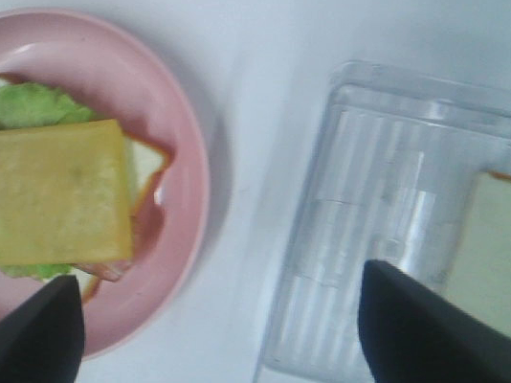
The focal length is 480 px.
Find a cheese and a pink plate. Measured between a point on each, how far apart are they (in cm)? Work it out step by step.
Cheese: at (53, 188), depth ≈ 27.5 cm
Pink plate: at (68, 49), depth ≈ 28.8 cm
Offset in the image plane ≈ 8.3 cm
Depth offset = 28.8 - 27.5 = 1.3 cm
Total distance = √(offset in the image plane² + depth offset²) = √(8.3² + 1.3²) = 8.4 cm
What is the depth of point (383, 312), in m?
0.104
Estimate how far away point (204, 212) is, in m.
0.268
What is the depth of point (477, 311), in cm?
25.2
